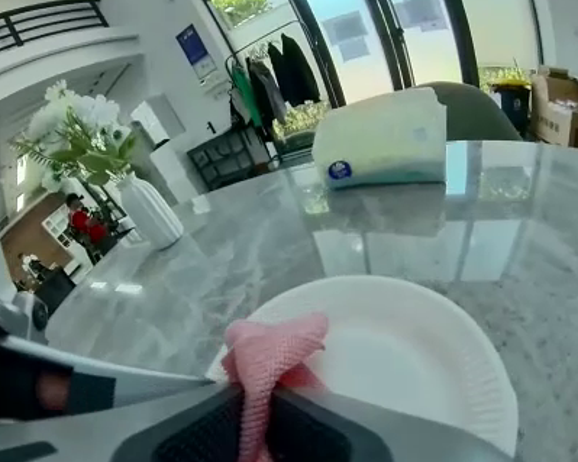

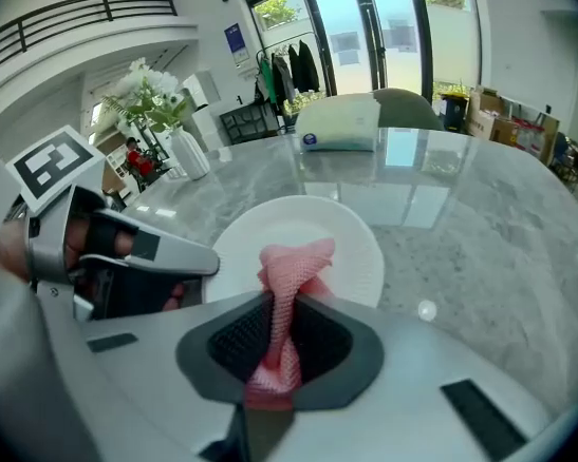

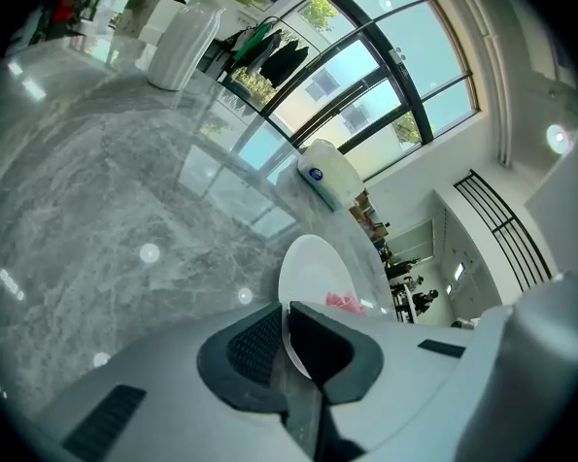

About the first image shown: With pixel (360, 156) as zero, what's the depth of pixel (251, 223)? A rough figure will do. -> Around 5 centimetres
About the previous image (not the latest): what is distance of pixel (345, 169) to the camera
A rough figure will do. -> Around 21 centimetres
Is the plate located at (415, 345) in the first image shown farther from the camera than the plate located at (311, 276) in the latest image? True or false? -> False
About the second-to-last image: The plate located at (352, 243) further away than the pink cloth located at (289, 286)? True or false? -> True
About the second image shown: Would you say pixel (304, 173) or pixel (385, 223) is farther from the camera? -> Pixel (304, 173)
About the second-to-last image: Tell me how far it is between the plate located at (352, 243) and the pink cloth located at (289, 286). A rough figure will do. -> Around 7 centimetres
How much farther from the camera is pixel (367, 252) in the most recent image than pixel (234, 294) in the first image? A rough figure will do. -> 26 centimetres
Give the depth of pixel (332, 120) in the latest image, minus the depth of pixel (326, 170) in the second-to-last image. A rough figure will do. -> 208 centimetres
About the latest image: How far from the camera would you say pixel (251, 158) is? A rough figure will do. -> Around 17 centimetres
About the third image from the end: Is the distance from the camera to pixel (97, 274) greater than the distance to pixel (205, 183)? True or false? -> False
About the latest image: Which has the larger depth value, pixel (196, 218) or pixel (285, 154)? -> Pixel (285, 154)
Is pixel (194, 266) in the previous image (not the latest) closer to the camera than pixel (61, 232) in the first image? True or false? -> True
